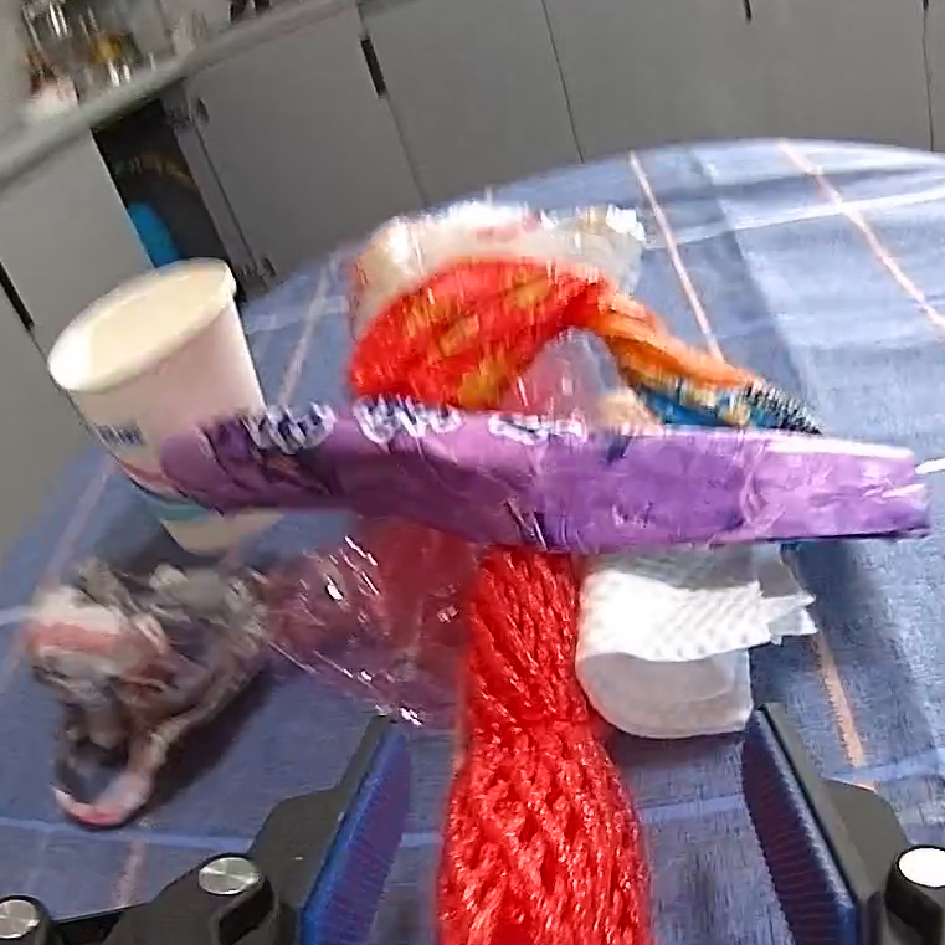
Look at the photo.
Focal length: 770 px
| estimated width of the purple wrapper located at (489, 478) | 3cm. |
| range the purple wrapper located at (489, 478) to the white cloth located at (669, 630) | 5cm. |
